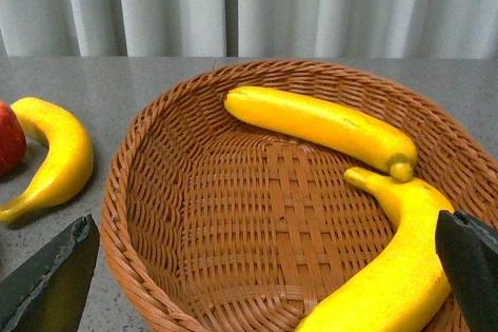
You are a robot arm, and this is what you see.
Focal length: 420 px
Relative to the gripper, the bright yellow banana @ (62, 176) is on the left.
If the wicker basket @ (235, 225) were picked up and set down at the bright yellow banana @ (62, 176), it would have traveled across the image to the left.
